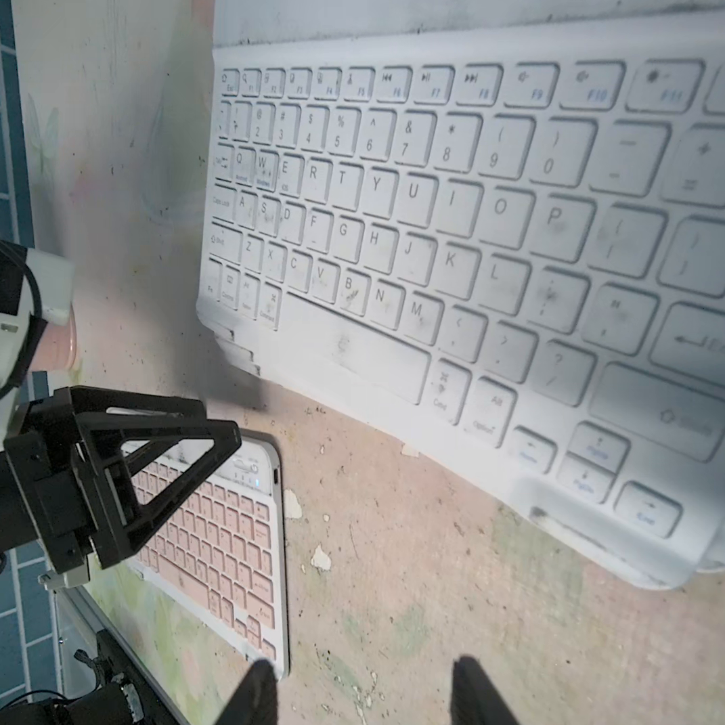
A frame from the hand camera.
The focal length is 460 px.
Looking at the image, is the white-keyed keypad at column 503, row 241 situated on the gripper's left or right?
right
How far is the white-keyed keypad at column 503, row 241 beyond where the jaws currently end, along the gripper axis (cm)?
8.3
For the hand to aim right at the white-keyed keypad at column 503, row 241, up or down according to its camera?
up
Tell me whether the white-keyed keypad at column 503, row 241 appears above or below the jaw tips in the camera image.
above
